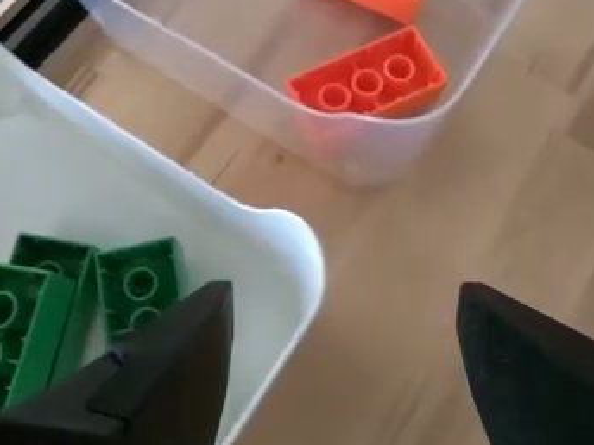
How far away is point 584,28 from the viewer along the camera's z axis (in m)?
0.280

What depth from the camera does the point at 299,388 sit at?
0.231 metres

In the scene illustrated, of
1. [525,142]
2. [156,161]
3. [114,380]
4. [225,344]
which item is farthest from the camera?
[525,142]

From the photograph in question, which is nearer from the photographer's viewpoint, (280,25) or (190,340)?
(190,340)

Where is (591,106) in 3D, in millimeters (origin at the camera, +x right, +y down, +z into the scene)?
(143, -56, 266)

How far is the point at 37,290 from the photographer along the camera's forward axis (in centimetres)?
20.5

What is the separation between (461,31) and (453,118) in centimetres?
5.0

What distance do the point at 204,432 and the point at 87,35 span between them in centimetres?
26.0

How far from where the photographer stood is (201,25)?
288mm

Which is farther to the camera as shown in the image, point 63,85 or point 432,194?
point 63,85

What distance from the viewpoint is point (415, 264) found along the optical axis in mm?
246

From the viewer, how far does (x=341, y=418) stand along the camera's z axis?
0.227 m

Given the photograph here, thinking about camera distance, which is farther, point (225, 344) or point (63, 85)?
point (63, 85)

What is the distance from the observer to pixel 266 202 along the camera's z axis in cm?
25.7

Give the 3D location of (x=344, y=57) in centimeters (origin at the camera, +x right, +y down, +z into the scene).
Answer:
(2.1, -7.3, 24.6)

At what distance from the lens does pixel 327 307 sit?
0.241 m

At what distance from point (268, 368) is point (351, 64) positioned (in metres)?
0.137

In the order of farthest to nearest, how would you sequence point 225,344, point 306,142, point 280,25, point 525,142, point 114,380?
point 280,25 → point 525,142 → point 306,142 → point 225,344 → point 114,380

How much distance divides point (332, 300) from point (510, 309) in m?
0.154

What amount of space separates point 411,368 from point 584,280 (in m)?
0.085

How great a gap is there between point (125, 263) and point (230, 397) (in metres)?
0.069

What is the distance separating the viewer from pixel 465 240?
0.248m

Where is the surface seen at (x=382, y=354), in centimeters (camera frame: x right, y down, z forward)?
(3.6, 5.5, 23.4)
